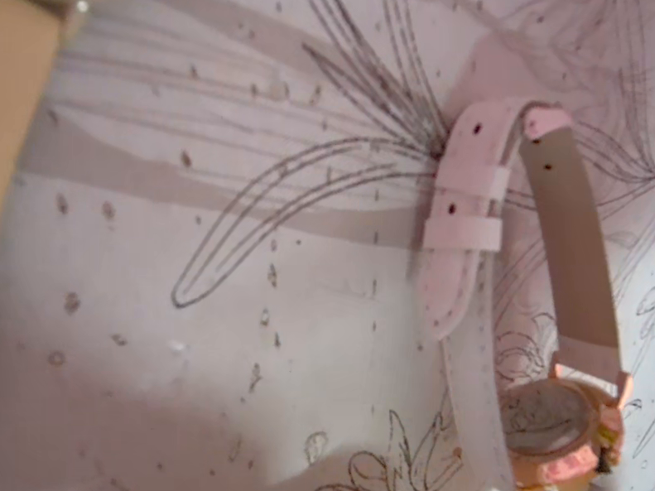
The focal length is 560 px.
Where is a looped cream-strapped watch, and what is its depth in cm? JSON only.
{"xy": [540, 433], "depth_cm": 12.2}
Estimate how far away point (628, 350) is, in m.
0.183
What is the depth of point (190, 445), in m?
0.093
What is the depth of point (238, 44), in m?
0.079
